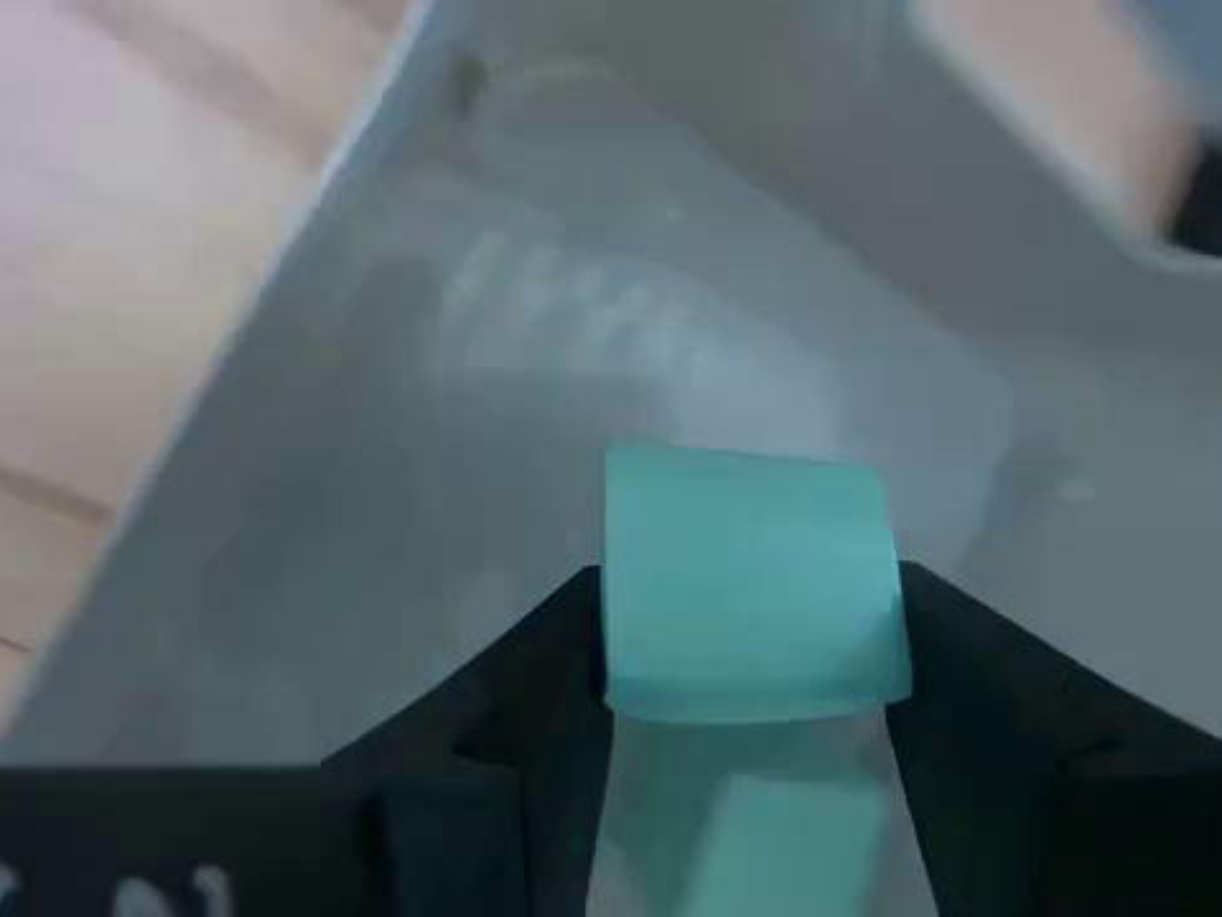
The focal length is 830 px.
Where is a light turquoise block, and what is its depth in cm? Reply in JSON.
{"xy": [752, 582], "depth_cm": 8.8}
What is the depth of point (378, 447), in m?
0.132
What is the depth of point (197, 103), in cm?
11.8
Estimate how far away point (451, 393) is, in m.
0.136
